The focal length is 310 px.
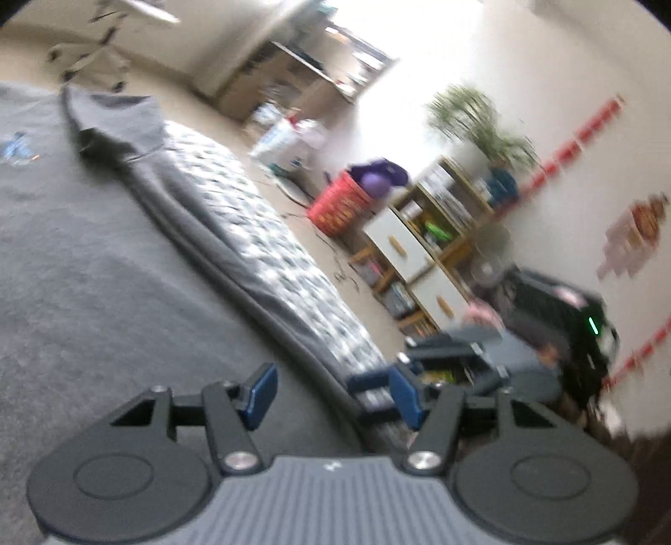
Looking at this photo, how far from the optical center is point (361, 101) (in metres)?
1.911

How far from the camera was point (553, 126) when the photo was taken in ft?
4.629

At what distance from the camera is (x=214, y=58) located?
1.890 m

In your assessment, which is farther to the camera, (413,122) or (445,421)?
(413,122)

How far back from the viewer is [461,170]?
1536mm

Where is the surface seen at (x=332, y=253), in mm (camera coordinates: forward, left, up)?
(1794, 3, 251)

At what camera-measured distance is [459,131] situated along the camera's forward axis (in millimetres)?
1487

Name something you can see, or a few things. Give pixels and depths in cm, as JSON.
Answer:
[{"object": "shelf", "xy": [425, 247], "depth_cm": 162.8}]

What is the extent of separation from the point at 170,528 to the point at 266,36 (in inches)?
107.75

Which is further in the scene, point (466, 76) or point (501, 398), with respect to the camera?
point (466, 76)

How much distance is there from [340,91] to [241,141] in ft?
2.598

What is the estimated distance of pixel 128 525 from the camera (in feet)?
0.104

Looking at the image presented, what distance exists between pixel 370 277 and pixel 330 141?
103.0cm

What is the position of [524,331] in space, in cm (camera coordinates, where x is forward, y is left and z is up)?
(22.6, -15.9, -2.8)

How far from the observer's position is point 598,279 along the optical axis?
4.755 feet

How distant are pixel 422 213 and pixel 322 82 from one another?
1156mm

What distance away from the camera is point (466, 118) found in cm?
143.1
